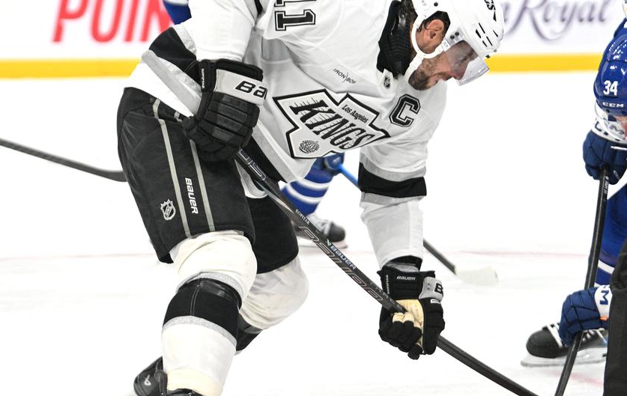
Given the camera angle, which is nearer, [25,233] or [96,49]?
[25,233]

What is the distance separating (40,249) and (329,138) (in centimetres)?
409

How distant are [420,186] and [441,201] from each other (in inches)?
223

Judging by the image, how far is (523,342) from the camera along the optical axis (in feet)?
22.7

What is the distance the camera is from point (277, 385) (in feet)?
19.4

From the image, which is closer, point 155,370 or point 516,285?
point 155,370

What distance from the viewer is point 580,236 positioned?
9569mm

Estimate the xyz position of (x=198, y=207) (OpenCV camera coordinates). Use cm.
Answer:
(-21, 2, 442)

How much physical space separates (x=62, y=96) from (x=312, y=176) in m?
7.97

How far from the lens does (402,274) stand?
5.02 meters

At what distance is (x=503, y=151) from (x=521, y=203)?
8.70 feet

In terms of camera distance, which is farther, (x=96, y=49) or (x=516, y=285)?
(x=96, y=49)

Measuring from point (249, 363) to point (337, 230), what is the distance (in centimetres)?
298

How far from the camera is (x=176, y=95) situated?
4.82m

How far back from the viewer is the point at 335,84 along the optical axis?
4.79m

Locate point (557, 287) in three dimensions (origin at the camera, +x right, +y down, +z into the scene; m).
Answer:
(0.82, 0.30, 8.09)

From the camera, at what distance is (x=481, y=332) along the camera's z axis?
705 centimetres

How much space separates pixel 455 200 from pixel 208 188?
6.52 m

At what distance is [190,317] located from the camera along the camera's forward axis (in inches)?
162

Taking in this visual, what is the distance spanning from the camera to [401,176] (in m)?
5.18

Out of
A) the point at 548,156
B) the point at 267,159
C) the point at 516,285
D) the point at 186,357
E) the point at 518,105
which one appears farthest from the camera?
the point at 518,105

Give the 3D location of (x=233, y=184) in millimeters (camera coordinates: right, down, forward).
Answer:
(-154, -26, 4631)

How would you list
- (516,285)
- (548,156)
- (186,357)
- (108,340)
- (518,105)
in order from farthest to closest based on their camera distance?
(518,105), (548,156), (516,285), (108,340), (186,357)
